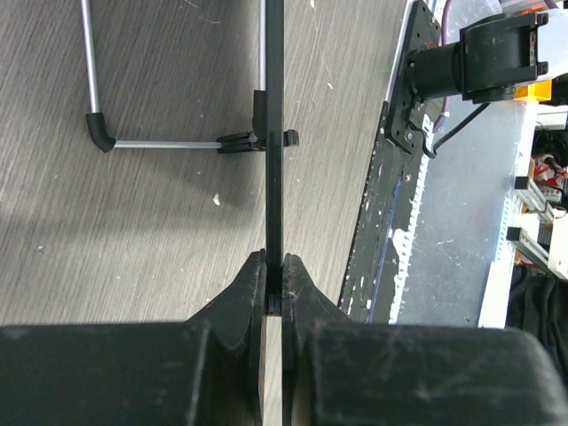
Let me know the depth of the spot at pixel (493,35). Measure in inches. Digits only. 15.9
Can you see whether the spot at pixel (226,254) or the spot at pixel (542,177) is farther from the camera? spot at pixel (542,177)
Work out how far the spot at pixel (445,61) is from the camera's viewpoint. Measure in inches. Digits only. 18.1
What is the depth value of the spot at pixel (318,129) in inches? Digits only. 15.7
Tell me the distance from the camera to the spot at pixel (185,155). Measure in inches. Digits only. 11.6
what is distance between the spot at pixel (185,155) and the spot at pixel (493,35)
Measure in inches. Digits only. 13.6
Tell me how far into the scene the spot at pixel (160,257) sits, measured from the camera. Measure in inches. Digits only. 11.2
